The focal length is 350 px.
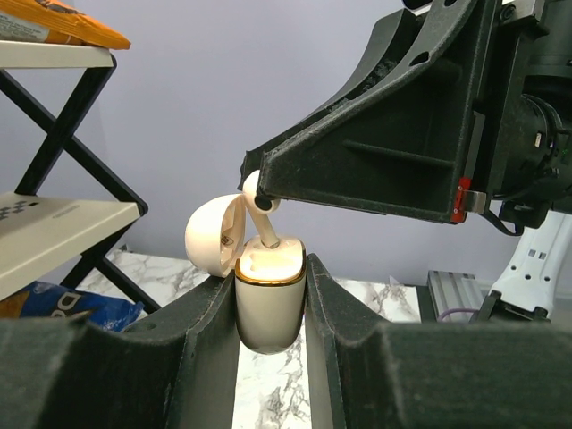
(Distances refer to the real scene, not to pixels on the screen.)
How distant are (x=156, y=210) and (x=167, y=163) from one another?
5.01 inches

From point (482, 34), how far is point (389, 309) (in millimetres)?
574

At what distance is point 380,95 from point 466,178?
0.161ft

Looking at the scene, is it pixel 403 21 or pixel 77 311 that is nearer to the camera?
pixel 403 21

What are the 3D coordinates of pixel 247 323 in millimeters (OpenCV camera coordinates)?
(-12, 32, 106)

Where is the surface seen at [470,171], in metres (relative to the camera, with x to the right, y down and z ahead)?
(0.075, -0.020, 0.143)

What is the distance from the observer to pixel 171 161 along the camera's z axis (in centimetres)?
78.4

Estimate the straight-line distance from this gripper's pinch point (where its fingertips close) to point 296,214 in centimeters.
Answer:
61.5

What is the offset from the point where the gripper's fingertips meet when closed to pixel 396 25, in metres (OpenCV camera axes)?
(0.060, -0.114, 0.022)

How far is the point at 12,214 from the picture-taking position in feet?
1.598

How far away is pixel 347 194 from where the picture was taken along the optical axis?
0.431 ft

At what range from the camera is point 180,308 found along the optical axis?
0.089 metres

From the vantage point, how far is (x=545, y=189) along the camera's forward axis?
0.197 meters

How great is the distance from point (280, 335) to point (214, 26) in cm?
69.5

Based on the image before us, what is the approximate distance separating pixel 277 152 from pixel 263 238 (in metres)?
0.031

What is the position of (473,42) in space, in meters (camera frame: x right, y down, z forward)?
(0.072, -0.068, 0.134)

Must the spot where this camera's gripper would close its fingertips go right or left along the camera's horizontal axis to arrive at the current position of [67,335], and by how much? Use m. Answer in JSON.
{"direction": "left", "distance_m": 0.017}

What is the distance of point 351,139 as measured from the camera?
0.129 m

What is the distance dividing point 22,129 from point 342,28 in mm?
599

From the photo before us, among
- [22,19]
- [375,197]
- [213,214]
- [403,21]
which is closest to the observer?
[213,214]

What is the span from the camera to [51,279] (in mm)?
630

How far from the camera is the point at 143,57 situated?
0.709m

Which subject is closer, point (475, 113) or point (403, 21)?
point (475, 113)

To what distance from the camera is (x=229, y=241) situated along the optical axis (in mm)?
123

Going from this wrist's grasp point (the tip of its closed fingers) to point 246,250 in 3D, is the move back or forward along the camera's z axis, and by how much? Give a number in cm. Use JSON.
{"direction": "back", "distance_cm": 2.8}

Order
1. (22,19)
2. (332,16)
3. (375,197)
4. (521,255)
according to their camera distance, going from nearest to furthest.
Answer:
(375,197), (22,19), (521,255), (332,16)

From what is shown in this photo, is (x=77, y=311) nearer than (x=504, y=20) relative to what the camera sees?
No
